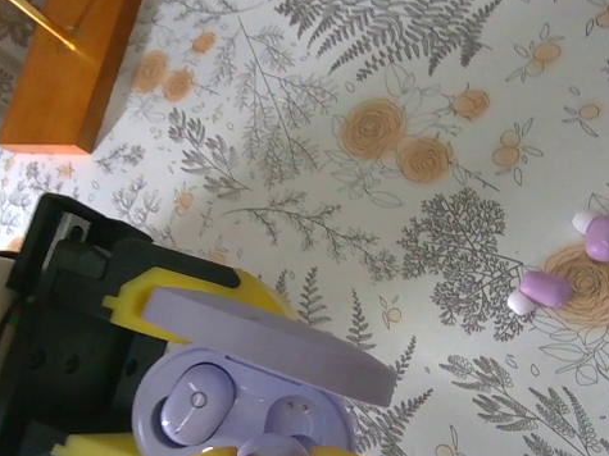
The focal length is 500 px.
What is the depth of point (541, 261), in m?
0.243
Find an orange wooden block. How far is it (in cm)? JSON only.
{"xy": [63, 90], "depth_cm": 44.3}
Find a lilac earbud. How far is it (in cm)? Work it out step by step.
Pixel: (607, 231)
Edge pixels: (595, 259), (602, 215)
Apparent size = sqrt((602 - 595)^2 + (259 - 215)^2) = 45 px
True size: about 2.0 cm
Distance from the camera = focal length * true size / apparent size = 500 * 2.0 / 45 = 22.2 cm
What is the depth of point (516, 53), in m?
0.274
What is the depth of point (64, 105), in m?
0.436
